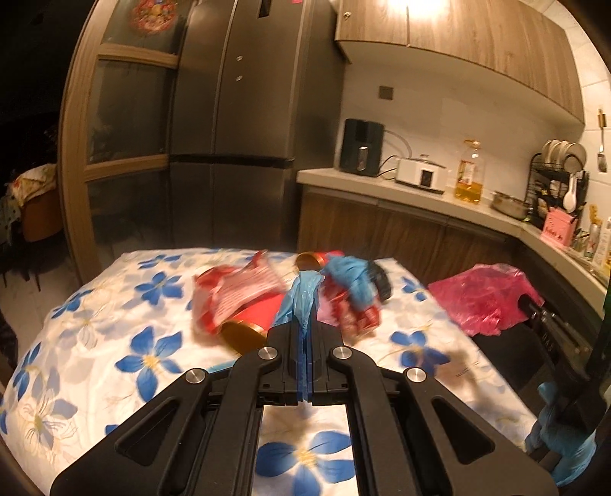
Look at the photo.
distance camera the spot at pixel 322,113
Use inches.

40.8 in

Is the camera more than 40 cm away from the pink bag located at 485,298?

no

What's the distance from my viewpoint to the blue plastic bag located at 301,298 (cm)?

11.5 cm

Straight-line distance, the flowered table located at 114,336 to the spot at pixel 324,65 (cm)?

124.1 cm

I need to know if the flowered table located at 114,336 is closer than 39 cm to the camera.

yes

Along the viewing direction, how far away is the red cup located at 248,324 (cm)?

23.8 cm

